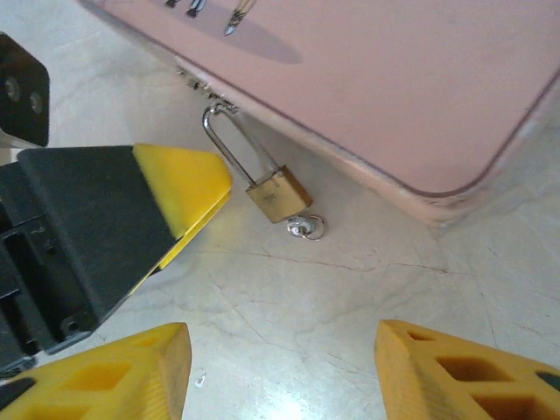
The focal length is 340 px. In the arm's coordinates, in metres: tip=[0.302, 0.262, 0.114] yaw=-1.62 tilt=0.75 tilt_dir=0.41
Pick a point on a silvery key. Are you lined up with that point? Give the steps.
Silvery key: pixel (306, 228)
Spot straight below the gripper: (353, 309)
Gap right in the image ≈ -0.025 m
Gap up in the image ≈ 0.046 m
Image right, in the arm's axes = (cos(yaw), sin(yaw)) = (cos(-1.62), sin(-1.62)) = (-0.049, -0.999)
Image up, in the arm's axes = (-sin(yaw), cos(yaw)) = (0.999, -0.049)
Move = gap right × image right + gap up × image up = -0.025 × (-0.049, -0.999) + 0.046 × (0.999, -0.049) = (0.047, 0.023) m
New position = tip + move = (0.302, 0.262) + (0.047, 0.023) = (0.349, 0.285) m
Distance to move = √(0.047² + 0.023²) = 0.052 m
Lined up (within 0.02 m)? 0.052 ≥ 0.02, so no
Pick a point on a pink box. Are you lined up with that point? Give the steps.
Pink box: pixel (376, 79)
Spot straight below the gripper: (353, 309)
Gap right in the image ≈ 0.028 m
Gap up in the image ≈ 0.079 m
Image right, in the arm's axes = (cos(yaw), sin(yaw)) = (cos(-1.62), sin(-1.62)) = (-0.049, -0.999)
Image up, in the arm's axes = (-sin(yaw), cos(yaw)) = (0.999, -0.049)
Move = gap right × image right + gap up × image up = 0.028 × (-0.049, -0.999) + 0.079 × (0.999, -0.049) = (0.078, -0.032) m
New position = tip + move = (0.302, 0.262) + (0.078, -0.032) = (0.380, 0.230) m
Distance to move = √(0.078² + (-0.032)²) = 0.084 m
Lined up (within 0.02 m)? 0.084 ≥ 0.02, so no
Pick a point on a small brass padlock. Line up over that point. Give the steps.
Small brass padlock: pixel (277, 194)
Spot straight below the gripper: (353, 309)
Gap right in the image ≈ -0.032 m
Gap up in the image ≈ 0.061 m
Image right, in the arm's axes = (cos(yaw), sin(yaw)) = (cos(-1.62), sin(-1.62)) = (-0.049, -0.999)
Image up, in the arm's axes = (-sin(yaw), cos(yaw)) = (0.999, -0.049)
Move = gap right × image right + gap up × image up = -0.032 × (-0.049, -0.999) + 0.061 × (0.999, -0.049) = (0.063, 0.029) m
New position = tip + move = (0.302, 0.262) + (0.063, 0.029) = (0.365, 0.291) m
Distance to move = √(0.063² + 0.029²) = 0.069 m
Lined up to begin with (within 0.02 m)? 0.069 ≥ 0.02, so no
